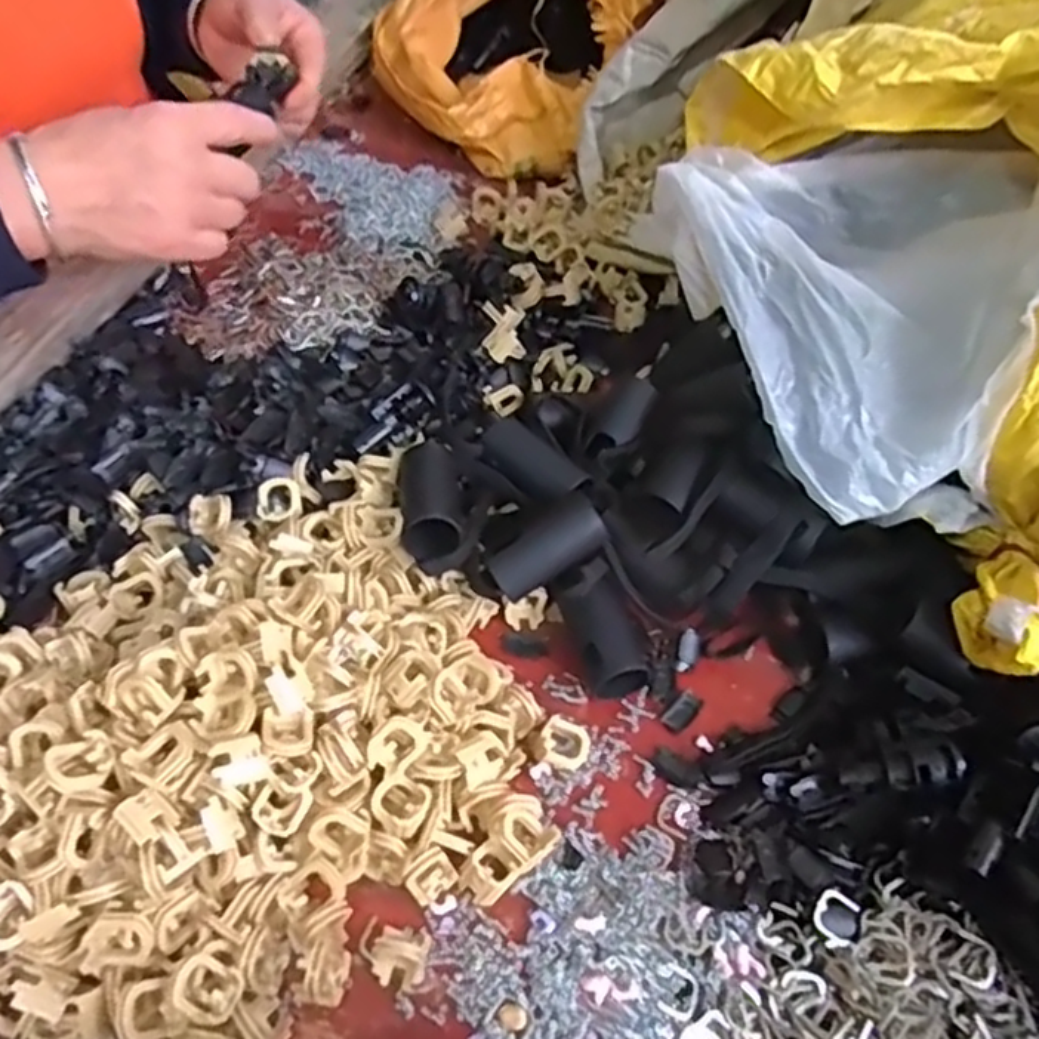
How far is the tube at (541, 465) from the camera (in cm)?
48.1
